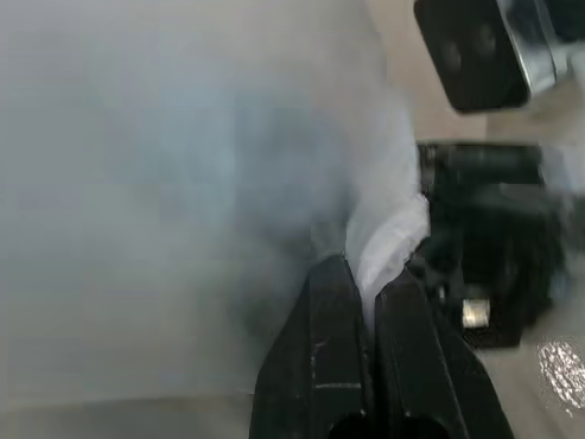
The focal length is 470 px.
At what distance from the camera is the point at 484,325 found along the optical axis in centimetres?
12.1

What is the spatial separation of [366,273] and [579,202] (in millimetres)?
73

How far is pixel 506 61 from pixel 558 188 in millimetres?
39

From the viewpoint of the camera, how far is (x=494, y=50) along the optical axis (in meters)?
0.110

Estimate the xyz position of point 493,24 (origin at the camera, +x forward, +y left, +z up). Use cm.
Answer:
(10.8, -4.7, 4.5)

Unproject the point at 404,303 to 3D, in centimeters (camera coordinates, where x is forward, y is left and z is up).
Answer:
(7.1, -1.7, -1.3)

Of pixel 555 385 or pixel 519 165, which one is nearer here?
pixel 519 165

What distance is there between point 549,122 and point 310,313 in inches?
3.69

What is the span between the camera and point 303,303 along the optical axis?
7.4 cm

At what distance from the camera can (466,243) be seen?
0.389 feet

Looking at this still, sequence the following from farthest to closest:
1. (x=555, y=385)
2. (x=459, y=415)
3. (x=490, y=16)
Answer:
(x=555, y=385) > (x=490, y=16) > (x=459, y=415)

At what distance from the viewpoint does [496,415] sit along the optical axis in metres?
0.057

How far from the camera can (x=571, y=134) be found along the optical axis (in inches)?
4.73

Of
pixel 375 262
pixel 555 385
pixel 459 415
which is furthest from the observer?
pixel 555 385

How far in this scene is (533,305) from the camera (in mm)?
116

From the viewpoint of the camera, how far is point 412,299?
0.071m

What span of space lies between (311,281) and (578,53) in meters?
0.088

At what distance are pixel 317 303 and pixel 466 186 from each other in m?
0.071

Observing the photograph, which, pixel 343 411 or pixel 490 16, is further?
pixel 490 16

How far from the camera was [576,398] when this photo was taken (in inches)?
10.21

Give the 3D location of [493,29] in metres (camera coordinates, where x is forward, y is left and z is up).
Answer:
(0.109, -0.047, 0.044)

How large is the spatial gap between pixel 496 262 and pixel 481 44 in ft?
0.177
